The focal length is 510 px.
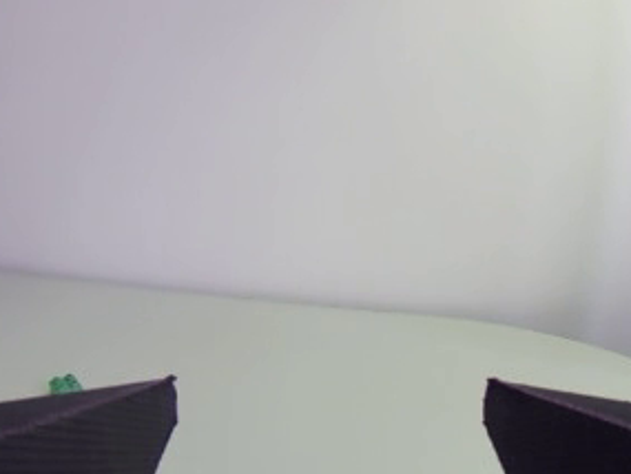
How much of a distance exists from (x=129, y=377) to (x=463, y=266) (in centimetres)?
52.1

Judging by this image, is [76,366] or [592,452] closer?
[592,452]

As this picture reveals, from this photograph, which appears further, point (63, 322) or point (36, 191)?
point (36, 191)

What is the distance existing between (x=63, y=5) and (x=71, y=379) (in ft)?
2.073

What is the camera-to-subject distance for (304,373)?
1.898ft

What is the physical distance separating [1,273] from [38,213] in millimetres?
147

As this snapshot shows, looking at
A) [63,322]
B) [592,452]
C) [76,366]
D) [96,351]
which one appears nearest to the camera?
[592,452]

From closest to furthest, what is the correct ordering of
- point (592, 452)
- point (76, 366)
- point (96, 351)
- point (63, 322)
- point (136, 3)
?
1. point (592, 452)
2. point (76, 366)
3. point (96, 351)
4. point (63, 322)
5. point (136, 3)

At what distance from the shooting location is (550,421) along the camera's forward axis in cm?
7.8

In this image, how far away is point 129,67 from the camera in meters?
0.749

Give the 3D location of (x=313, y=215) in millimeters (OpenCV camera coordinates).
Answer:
(-4, -32, 779)

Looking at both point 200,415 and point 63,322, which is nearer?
point 200,415

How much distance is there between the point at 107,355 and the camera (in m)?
0.579

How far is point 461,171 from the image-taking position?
74.1 centimetres

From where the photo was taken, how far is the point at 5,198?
825 millimetres

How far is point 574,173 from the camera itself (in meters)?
0.721

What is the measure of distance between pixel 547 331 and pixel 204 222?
60.1cm

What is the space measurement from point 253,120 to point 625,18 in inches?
24.69

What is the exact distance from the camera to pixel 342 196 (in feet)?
2.516

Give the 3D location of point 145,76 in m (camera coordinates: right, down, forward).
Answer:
(-0.274, -0.259, 0.750)

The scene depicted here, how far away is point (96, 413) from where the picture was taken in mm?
74

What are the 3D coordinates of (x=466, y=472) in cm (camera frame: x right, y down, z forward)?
(13.4, 21.1, 40.4)

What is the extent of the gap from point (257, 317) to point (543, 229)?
46.6cm
